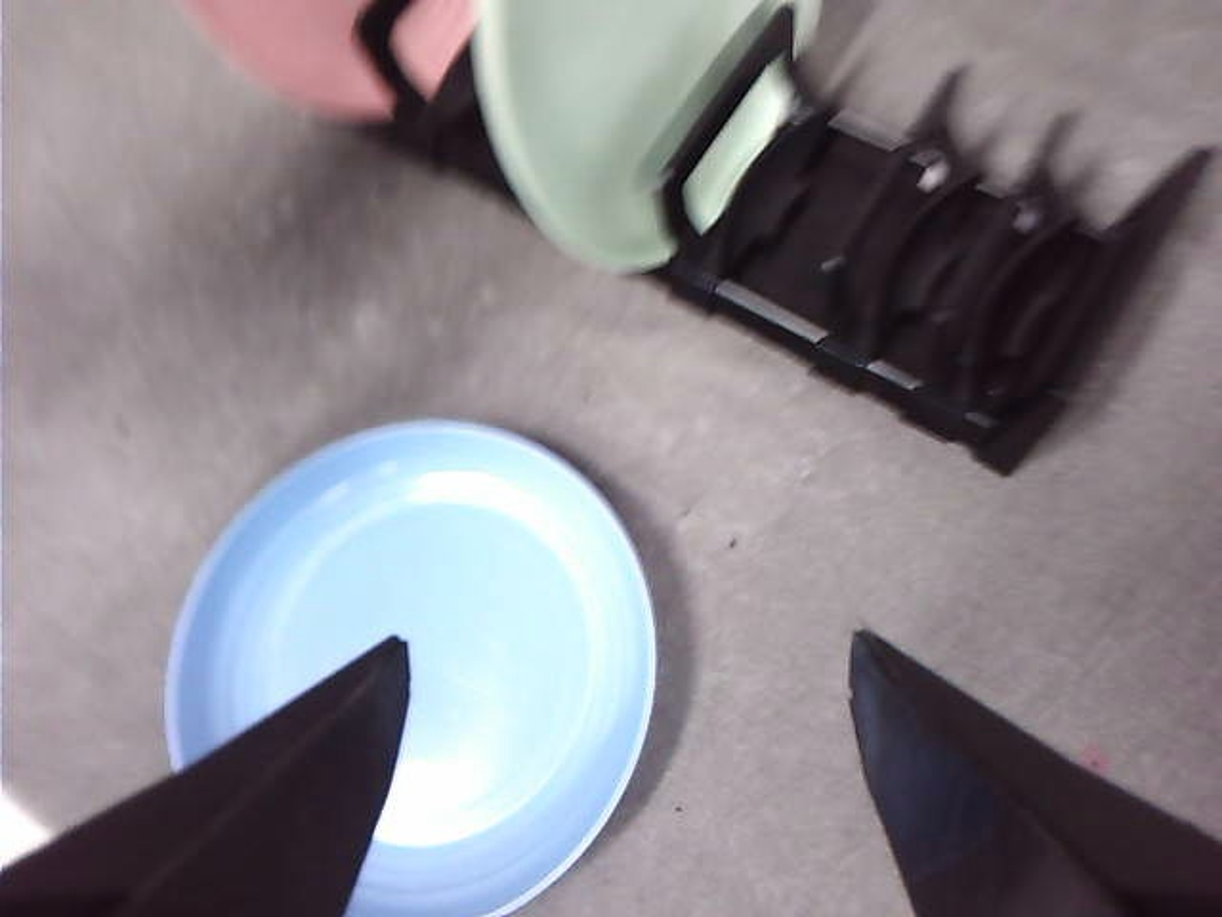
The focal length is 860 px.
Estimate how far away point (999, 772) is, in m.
0.082
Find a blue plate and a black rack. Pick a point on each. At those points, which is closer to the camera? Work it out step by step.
Blue plate: pixel (447, 535), depth ≈ 37.6 cm
Black rack: pixel (833, 281), depth ≈ 32.9 cm
Depths: 32.9 < 37.6
Answer: black rack
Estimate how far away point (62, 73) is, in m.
0.504
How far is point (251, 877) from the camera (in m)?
0.081
